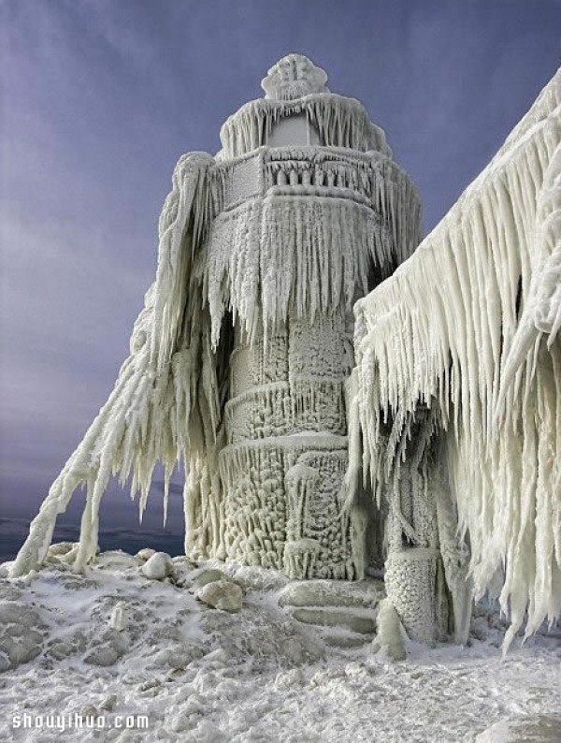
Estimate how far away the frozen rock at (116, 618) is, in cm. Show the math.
Opposite edges: (123, 602), (115, 630)
Actual size ≈ 33.5 cm
Size in the image = √((123 - 115)² + (630 - 602)²) = 29 px
Focal length ≈ 610 px
Distance = focal length · actual size / size in the image = 610 · 33.5 / 29 = 704.7 cm
